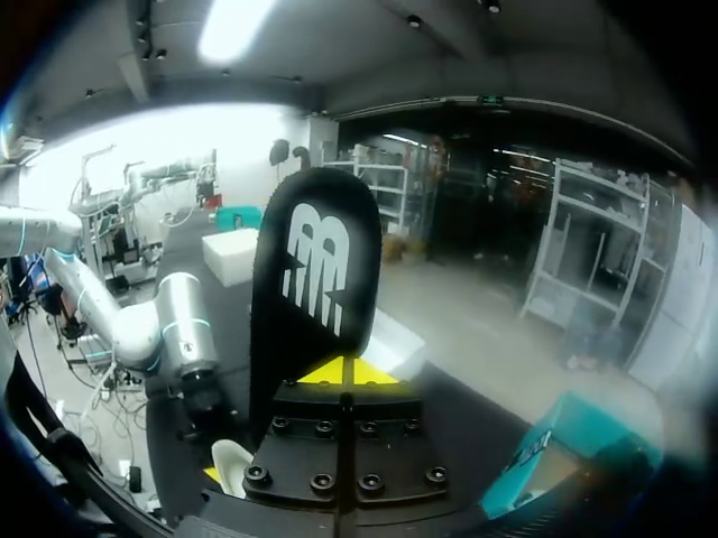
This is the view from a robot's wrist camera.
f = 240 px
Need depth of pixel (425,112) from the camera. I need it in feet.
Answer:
10.0 ft
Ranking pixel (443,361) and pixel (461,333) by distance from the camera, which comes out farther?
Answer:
pixel (461,333)
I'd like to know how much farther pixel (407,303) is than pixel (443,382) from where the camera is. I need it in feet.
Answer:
6.2 ft
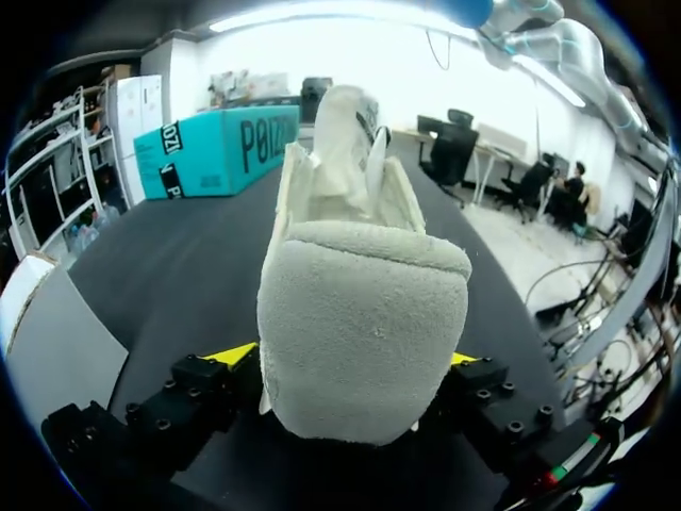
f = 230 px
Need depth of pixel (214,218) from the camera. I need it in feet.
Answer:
0.9 ft
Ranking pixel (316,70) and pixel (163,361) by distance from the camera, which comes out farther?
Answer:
pixel (316,70)
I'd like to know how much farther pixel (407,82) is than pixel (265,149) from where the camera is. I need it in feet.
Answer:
5.7 ft
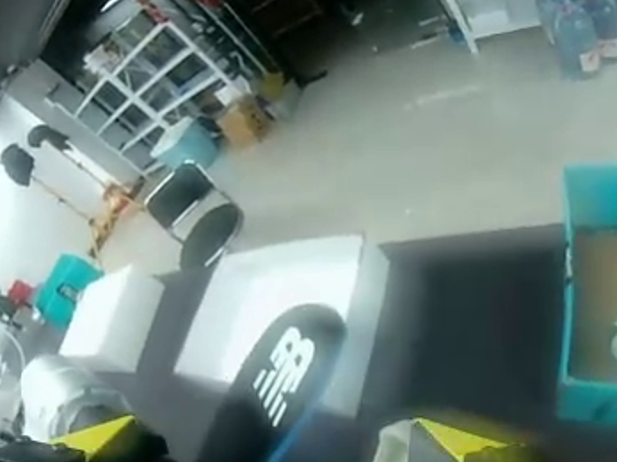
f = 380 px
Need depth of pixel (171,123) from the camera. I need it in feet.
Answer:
12.9 ft
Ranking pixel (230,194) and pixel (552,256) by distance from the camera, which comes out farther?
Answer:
pixel (230,194)
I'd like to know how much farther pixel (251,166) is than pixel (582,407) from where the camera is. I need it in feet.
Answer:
9.3 ft
